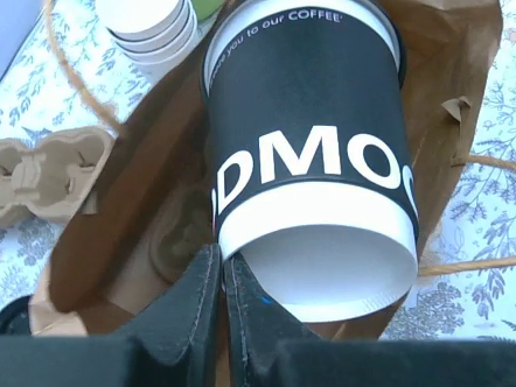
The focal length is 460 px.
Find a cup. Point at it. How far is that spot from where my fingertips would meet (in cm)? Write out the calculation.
Where the fingertips would meet: at (222, 260), depth ≈ 14.9 cm
Cup: at (304, 63), depth ≈ 15.2 cm
Forward = object depth - fingertip depth = 15.2 - 14.9 = 0.3 cm
Right of the fingertips ≈ 2.7 cm
Down from the fingertips ≈ -6.5 cm
Straight-line distance = sqrt(forward^2 + right^2 + down^2) = sqrt(0.3^2 + 2.7^2 + (-6.5)^2) = 7.0 cm
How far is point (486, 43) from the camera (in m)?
0.220
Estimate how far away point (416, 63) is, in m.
0.238
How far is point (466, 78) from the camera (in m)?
0.225
